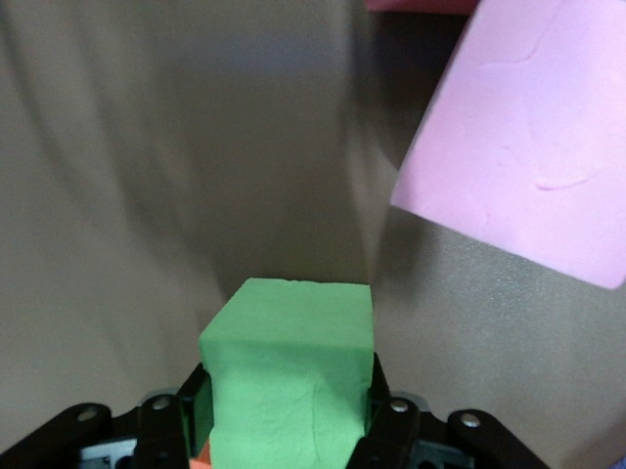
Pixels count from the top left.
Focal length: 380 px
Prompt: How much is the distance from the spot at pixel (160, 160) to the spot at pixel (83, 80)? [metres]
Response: Around 0.051 m.

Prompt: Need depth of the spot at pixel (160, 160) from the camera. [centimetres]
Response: 18.1 cm or so.

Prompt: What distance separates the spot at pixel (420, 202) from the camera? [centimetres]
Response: 10.2 cm or so.

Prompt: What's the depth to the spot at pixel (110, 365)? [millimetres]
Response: Roughly 232 mm.

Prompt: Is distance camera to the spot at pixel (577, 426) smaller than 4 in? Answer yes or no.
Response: no

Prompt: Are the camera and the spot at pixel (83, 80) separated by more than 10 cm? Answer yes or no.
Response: yes

